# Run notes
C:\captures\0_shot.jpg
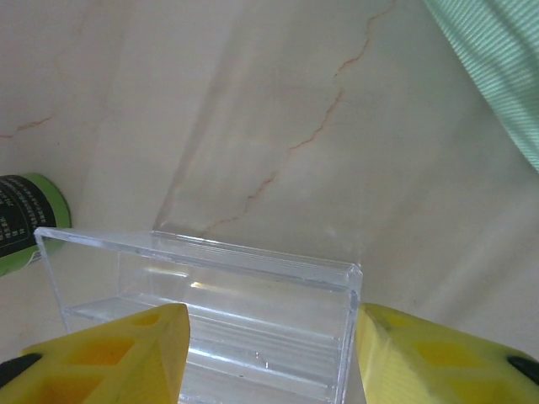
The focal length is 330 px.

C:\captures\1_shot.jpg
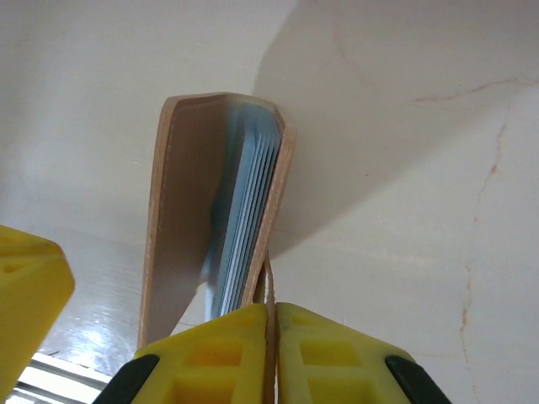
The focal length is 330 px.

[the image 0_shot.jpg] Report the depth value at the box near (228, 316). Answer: 16.7 centimeters
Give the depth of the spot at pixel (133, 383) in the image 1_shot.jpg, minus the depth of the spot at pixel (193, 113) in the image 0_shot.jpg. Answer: -9.4 centimeters
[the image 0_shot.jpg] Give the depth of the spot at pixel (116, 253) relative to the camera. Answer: 17.9 centimeters
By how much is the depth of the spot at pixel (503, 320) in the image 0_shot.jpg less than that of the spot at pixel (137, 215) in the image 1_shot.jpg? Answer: 5.9 centimeters
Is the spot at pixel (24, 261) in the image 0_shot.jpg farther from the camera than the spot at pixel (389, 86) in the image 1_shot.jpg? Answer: yes
